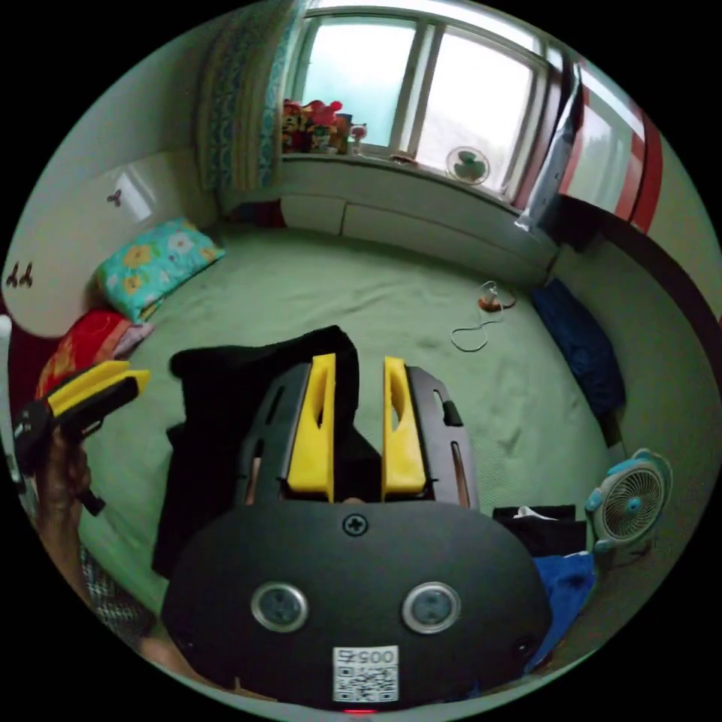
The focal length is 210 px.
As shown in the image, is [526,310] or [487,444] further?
[526,310]

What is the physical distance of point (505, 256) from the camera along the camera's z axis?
1.088m

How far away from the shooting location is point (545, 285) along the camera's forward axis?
111.5 centimetres

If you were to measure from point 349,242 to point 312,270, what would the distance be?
440 mm

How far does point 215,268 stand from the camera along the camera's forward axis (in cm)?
80.8

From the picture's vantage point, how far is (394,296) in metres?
0.836

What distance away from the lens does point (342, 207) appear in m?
1.061

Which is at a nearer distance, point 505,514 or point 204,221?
point 505,514

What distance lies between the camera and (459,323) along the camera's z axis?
784mm

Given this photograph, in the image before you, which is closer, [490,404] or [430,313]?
[490,404]

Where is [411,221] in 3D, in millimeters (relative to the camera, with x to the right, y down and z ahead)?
(286, -859, 1067)

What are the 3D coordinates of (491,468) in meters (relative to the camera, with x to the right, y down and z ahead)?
(0.315, 0.251, 0.428)

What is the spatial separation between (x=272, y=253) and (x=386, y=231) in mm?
690

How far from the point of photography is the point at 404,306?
31.54 inches

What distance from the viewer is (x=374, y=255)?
106.9 cm

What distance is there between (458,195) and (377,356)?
108.8cm

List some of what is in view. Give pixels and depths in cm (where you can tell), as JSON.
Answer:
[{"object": "black t-shirt", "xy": [226, 391]}, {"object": "bed", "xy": [421, 301], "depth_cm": 84.3}, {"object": "cable", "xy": [482, 320]}, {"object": "window", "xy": [406, 91]}, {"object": "small fan", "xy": [629, 503]}, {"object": "blue cloth", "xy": [560, 591]}]

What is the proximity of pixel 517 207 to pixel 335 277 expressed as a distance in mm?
1202
